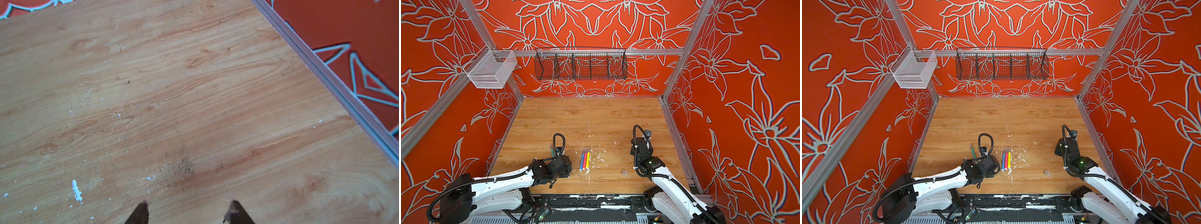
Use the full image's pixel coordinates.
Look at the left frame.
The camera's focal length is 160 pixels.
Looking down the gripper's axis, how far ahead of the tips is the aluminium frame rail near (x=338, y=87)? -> About 0.223 metres, forward only.
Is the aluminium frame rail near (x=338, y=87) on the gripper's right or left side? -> Hmm, right.
